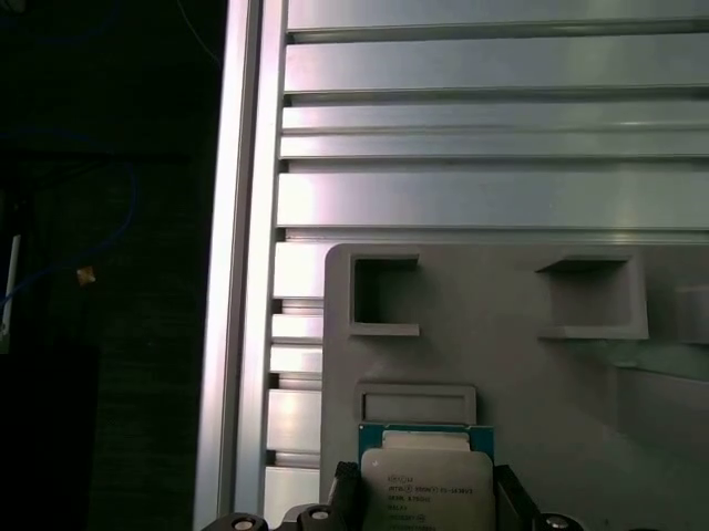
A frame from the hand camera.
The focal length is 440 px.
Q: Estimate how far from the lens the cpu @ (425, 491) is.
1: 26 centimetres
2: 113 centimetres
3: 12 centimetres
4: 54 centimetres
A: 3: 12 centimetres
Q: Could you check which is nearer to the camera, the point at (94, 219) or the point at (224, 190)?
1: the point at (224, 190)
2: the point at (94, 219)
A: 1: the point at (224, 190)
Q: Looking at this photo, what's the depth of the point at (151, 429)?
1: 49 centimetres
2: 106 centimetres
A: 2: 106 centimetres
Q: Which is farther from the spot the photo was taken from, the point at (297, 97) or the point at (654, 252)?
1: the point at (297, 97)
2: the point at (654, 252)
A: 1: the point at (297, 97)
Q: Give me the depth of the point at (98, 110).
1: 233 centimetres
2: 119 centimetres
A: 2: 119 centimetres
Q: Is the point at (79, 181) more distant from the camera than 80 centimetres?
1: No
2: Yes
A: 2: Yes
